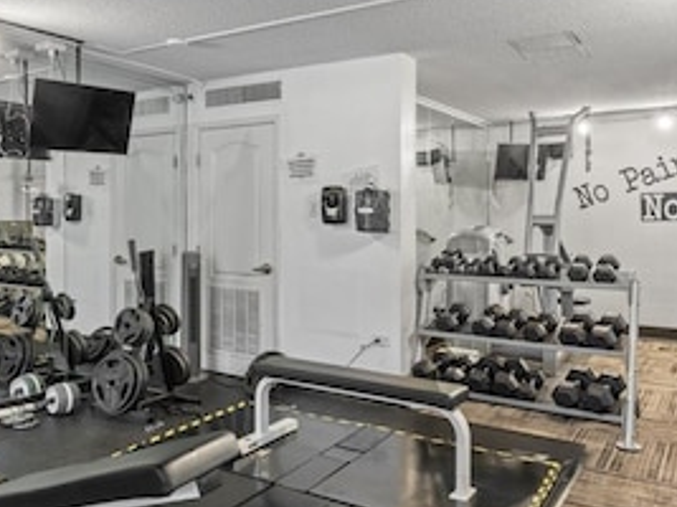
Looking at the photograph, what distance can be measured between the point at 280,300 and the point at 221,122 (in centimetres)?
174

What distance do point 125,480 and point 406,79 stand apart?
4.09 metres

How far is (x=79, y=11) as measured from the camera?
12.5 ft

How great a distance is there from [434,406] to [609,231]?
5862mm

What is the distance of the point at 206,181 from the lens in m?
5.97

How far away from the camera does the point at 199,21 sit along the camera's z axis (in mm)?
4130

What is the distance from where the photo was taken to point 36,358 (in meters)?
4.99

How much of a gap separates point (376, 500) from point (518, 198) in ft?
19.9

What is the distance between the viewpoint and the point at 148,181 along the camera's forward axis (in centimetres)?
589

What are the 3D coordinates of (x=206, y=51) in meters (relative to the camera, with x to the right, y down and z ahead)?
(-1.06, -1.60, 4.92)

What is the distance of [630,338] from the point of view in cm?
462

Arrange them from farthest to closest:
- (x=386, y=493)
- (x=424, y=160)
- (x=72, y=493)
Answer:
1. (x=424, y=160)
2. (x=386, y=493)
3. (x=72, y=493)

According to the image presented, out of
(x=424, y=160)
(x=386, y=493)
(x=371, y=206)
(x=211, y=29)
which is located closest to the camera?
(x=386, y=493)

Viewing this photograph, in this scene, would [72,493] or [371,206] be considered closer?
[72,493]

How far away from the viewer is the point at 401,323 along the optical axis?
17.1ft

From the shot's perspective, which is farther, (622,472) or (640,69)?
(640,69)

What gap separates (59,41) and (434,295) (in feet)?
12.9

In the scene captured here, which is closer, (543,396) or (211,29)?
(211,29)

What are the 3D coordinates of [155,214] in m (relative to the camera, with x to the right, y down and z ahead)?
(-1.74, -0.38, 5.88)

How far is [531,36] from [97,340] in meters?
3.90

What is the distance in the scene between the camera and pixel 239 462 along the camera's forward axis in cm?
375

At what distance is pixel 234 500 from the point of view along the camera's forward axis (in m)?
3.27

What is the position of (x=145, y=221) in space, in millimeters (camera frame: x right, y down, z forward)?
(-1830, -305, 5843)
